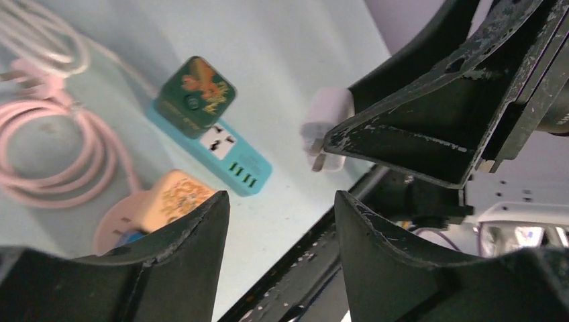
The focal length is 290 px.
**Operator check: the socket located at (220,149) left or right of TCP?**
left

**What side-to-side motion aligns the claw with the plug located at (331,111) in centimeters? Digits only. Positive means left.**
-3.0

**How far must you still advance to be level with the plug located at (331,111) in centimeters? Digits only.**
5.6

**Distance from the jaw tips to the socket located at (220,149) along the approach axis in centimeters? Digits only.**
14.3

